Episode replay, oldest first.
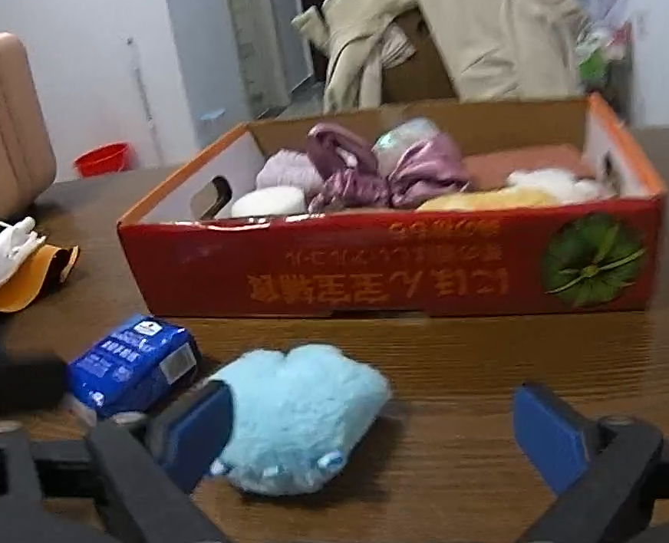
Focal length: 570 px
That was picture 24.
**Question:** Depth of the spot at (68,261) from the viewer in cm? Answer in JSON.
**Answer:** {"answer_cm": 46.4}

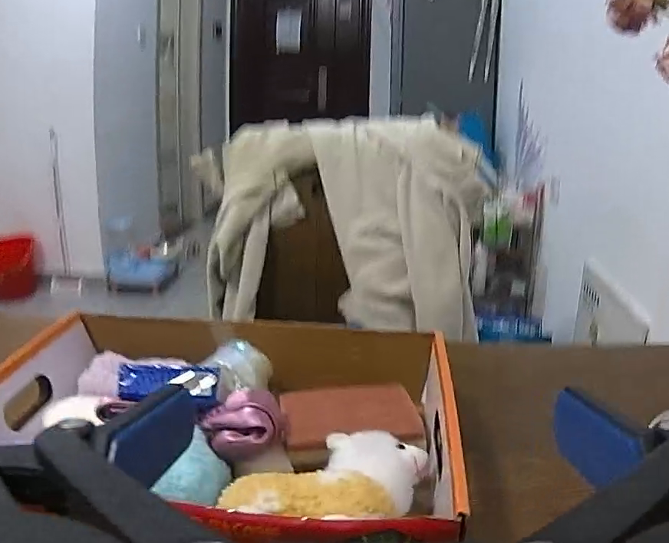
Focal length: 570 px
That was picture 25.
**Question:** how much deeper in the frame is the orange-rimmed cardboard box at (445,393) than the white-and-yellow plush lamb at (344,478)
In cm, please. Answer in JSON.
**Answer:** {"answer_cm": 5.9}

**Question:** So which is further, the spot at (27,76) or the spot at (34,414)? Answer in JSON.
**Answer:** {"answer": "spot at (27,76)"}

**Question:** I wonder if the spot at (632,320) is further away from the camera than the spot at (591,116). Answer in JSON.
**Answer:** {"answer": false}

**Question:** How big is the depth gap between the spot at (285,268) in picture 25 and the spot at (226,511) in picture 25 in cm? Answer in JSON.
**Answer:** {"answer_cm": 85.6}

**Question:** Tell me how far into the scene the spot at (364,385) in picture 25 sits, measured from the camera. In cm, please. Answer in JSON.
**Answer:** {"answer_cm": 44.7}

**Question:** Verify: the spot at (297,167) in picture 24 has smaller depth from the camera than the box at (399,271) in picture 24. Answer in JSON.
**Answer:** {"answer": false}

